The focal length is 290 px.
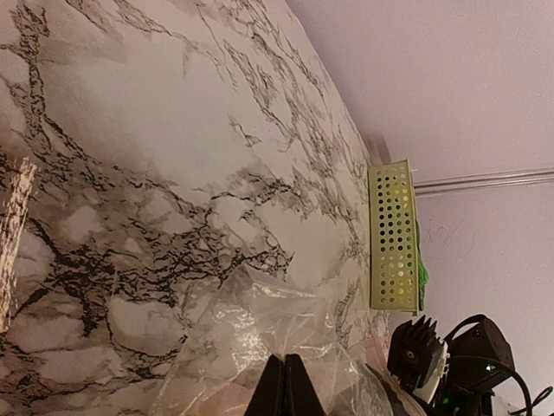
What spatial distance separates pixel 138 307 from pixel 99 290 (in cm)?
1.9

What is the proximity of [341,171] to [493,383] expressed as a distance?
0.311 m

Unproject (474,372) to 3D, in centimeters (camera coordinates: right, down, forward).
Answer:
(17.7, 14.6, 20.2)

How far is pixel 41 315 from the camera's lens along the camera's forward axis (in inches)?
2.60

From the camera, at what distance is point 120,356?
0.090 m

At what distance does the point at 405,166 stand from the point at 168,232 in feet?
1.613

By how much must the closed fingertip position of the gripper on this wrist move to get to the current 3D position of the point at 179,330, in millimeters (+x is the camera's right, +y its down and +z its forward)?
(-47, -1, 26)

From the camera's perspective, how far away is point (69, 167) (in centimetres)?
8.1

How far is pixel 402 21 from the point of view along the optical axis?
0.986 feet

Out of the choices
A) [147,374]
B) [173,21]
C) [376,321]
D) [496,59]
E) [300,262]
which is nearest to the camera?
[147,374]

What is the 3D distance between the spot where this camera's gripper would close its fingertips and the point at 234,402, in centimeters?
7.3

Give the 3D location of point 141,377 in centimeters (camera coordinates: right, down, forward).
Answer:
(-5.7, 6.6, 9.5)

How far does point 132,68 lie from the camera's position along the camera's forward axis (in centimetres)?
10.6

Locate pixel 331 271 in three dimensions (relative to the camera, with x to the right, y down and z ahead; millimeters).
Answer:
(51, 61, 301)

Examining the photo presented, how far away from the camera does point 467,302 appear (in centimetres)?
65.2

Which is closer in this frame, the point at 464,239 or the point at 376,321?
the point at 376,321

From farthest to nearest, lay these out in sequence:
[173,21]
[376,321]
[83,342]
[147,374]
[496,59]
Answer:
[376,321]
[496,59]
[173,21]
[147,374]
[83,342]

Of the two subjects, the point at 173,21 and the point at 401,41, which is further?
the point at 401,41

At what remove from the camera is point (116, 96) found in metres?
0.099

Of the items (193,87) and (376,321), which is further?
(376,321)

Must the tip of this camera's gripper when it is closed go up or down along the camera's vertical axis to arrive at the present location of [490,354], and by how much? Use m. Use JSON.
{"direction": "down", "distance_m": 0.073}

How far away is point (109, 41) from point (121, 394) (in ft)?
0.467

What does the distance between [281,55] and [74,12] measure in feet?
0.664

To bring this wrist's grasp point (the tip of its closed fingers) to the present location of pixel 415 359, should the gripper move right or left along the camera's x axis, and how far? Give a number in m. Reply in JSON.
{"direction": "right", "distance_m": 0.091}

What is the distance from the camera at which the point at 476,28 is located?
28.2 cm

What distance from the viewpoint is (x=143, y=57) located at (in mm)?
111

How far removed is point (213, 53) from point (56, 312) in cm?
15.9
